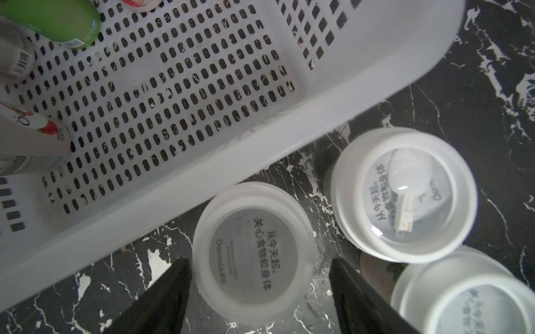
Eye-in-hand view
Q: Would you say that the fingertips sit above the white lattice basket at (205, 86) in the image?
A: no
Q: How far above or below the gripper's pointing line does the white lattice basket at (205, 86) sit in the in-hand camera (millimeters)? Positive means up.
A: +69
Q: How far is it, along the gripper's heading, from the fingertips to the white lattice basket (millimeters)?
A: 124
